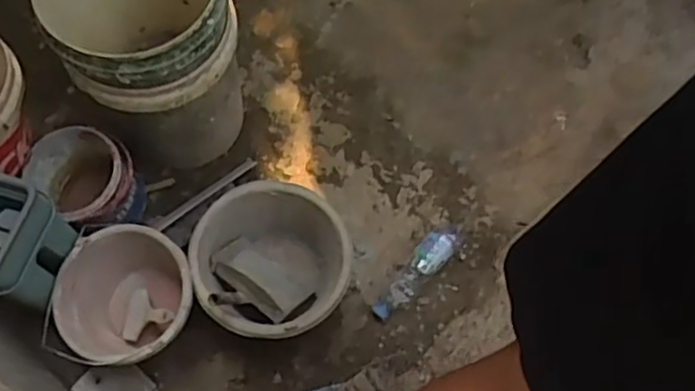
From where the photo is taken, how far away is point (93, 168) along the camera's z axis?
1507 millimetres

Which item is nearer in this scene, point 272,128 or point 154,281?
point 154,281

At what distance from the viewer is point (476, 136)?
5.470ft

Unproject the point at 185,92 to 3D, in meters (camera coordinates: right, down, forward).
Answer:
(-0.292, -0.186, 1.212)

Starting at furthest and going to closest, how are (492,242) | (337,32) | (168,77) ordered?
1. (337,32)
2. (492,242)
3. (168,77)

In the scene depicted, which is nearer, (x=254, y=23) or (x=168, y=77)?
(x=168, y=77)

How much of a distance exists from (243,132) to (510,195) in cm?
65.0

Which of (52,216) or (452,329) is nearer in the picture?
(52,216)

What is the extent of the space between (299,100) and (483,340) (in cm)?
71.6

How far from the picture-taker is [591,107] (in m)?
1.706

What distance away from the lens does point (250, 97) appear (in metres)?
1.635

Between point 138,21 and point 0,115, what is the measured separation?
1.212 ft

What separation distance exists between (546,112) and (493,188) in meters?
0.307

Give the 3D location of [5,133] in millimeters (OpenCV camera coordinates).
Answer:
(-608, -110, 1192)

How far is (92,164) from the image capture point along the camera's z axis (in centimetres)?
149.7

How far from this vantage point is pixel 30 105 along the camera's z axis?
161.1 cm

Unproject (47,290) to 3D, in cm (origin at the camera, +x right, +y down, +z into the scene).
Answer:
(-55.3, 17.6, 123.3)

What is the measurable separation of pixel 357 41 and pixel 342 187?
0.425m

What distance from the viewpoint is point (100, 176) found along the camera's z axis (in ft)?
5.012

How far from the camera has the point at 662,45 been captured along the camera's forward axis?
5.846 ft

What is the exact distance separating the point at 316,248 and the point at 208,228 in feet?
0.788

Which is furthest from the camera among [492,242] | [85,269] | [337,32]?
[337,32]

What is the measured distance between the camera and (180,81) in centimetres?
116.8
